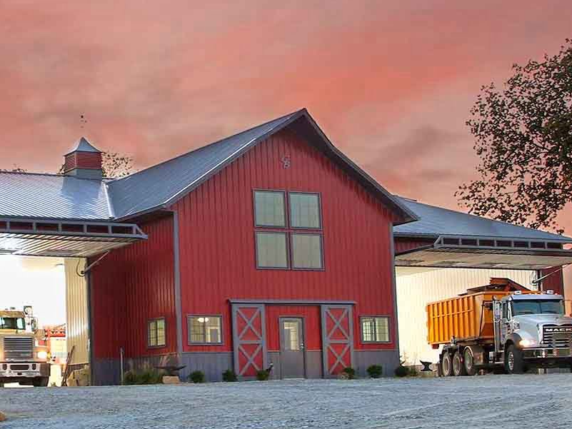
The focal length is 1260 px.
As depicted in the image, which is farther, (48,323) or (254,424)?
(48,323)

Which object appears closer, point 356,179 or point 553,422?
point 553,422

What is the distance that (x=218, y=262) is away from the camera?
39094 mm

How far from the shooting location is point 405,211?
43.0 m

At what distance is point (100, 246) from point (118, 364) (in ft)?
13.5

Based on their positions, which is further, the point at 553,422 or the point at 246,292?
the point at 246,292

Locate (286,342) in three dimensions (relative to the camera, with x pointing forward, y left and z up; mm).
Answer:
(40076, -13, -4060)

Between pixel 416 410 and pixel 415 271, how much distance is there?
2771 cm

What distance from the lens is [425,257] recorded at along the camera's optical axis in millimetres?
45691

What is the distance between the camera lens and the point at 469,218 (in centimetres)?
5010

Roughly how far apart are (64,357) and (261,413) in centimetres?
2250

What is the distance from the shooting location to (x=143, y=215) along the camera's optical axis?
3925 centimetres

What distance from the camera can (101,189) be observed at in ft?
148

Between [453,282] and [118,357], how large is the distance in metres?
14.9

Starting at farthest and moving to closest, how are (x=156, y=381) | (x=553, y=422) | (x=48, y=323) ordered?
(x=48, y=323) → (x=156, y=381) → (x=553, y=422)

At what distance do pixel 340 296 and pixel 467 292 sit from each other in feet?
15.4

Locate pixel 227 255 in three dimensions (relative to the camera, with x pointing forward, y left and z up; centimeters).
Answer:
(3936, 183, -129)

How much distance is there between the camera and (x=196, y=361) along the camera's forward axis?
37887mm

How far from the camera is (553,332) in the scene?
38.0 m

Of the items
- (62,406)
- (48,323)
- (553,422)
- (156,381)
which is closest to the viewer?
(553,422)

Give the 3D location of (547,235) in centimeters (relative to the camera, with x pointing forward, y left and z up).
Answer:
(4746, -960, -78)

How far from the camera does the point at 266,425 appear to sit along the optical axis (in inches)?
793

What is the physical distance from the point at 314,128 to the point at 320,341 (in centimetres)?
692
